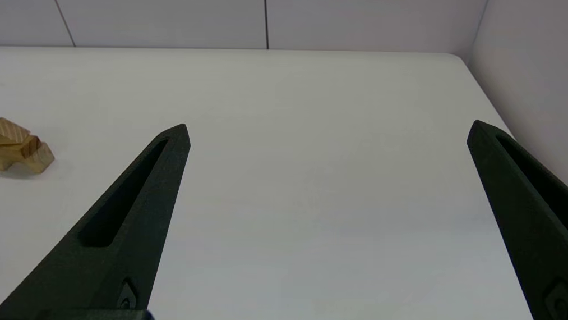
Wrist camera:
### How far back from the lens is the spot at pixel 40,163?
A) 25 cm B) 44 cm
B

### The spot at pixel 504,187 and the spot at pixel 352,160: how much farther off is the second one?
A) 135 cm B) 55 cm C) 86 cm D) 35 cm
D

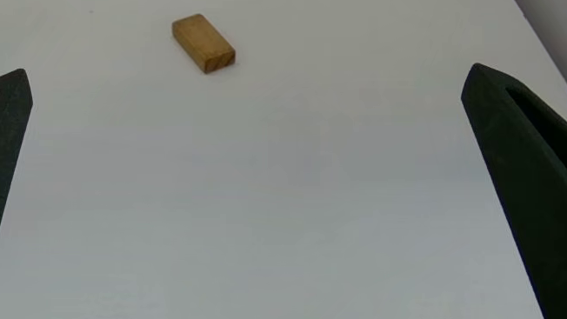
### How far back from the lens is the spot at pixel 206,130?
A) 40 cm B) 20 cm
A

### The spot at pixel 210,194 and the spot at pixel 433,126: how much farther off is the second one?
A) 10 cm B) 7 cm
B

